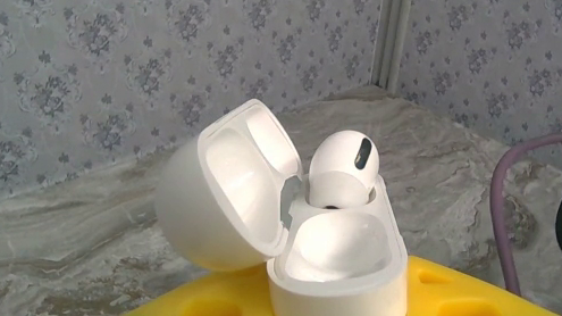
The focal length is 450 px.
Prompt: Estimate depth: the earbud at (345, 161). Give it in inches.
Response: 3

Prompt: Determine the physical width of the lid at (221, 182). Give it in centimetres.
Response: 2

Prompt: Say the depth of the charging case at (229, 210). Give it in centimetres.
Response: 6

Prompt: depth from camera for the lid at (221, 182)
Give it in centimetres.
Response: 7

